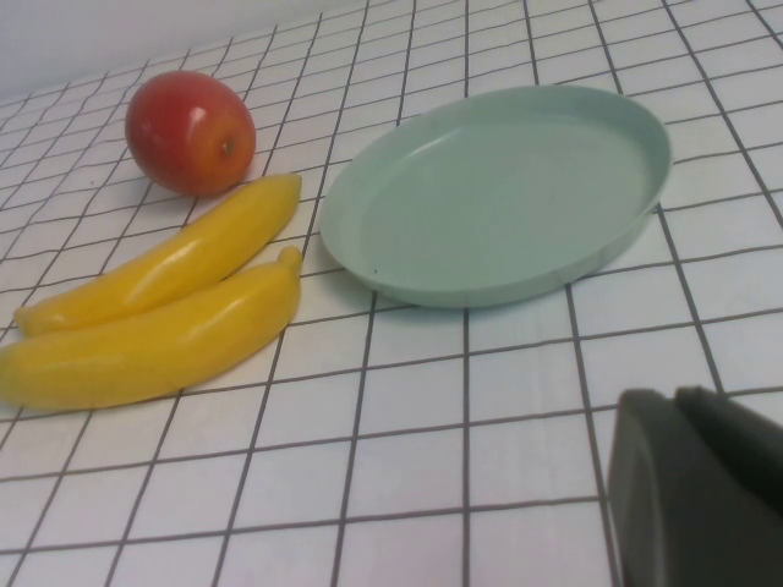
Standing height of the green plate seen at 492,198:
19 millimeters
